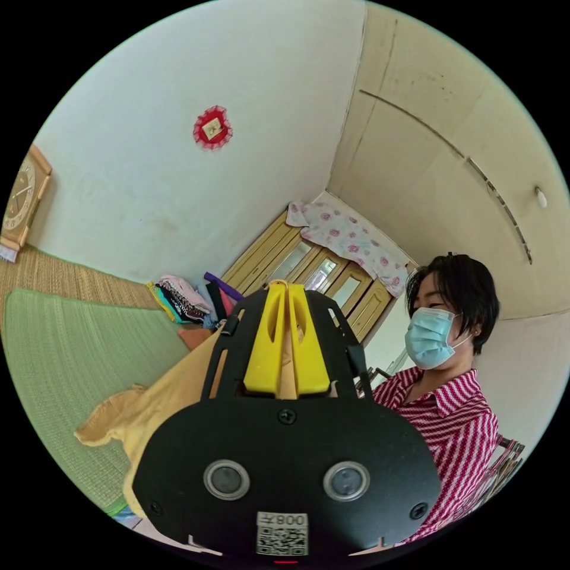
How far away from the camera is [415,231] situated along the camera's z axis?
2.066 meters

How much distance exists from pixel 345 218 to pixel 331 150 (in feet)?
3.297

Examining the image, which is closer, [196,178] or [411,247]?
[196,178]

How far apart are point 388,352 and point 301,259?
1430 millimetres

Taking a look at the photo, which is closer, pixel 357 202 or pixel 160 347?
pixel 160 347

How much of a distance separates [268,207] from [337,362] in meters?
1.859

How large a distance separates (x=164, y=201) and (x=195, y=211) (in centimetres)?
24.7

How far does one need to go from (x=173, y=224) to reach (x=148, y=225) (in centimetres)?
17.1

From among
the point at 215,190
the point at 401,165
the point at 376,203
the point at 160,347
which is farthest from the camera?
the point at 376,203

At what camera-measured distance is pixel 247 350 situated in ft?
0.245

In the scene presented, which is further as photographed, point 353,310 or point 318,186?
point 318,186

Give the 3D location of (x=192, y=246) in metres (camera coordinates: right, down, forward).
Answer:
(-0.722, -0.329, 1.112)

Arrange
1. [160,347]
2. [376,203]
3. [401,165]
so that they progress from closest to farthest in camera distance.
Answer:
[160,347], [401,165], [376,203]

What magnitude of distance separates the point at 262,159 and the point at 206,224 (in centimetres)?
66.1

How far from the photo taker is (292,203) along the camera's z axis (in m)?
1.937

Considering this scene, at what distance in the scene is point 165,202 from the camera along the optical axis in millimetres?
676

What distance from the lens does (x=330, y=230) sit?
184.4 cm

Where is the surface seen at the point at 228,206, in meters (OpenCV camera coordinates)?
(-0.468, -0.649, 1.150)

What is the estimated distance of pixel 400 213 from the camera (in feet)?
6.725

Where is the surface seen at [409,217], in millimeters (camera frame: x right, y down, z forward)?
(1801, -1088, 1976)

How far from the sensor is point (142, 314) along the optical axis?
0.674 metres

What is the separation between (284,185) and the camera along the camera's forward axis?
158.2cm

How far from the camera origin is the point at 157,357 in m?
0.547
